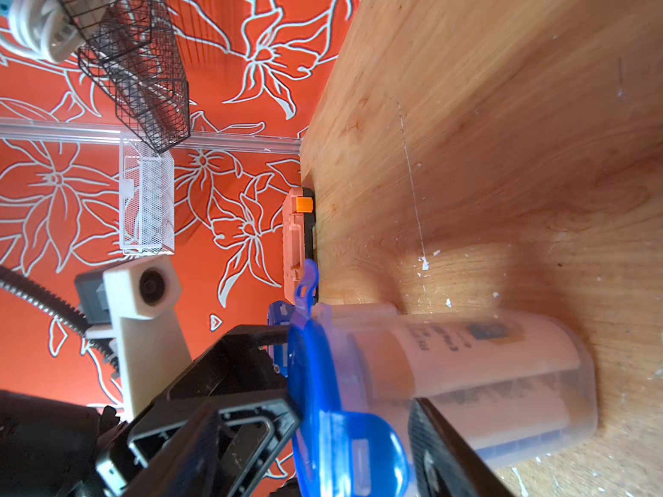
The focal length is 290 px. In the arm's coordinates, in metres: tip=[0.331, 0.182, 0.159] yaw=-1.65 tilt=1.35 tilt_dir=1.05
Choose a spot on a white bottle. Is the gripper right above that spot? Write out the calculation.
White bottle: pixel (470, 356)
Spot straight below the gripper: (639, 372)
Error right in the picture ≈ -0.022 m
Error up in the picture ≈ 0.004 m
Picture right, in the arm's axes = (cos(yaw), sin(yaw)) = (cos(-1.65), sin(-1.65)) = (-0.079, -0.997)
Picture up, in the arm's axes = (-sin(yaw), cos(yaw)) = (0.997, -0.079)
Move = error right × picture right + error up × picture up = -0.022 × (-0.079, -0.997) + 0.004 × (0.997, -0.079) = (0.006, 0.022) m
New position = tip + move = (0.331, 0.182) + (0.006, 0.022) = (0.337, 0.204) m
Distance to move = √(0.006² + 0.022²) = 0.023 m
Lined up (within 0.02 m)? 0.023 ≥ 0.02, so no
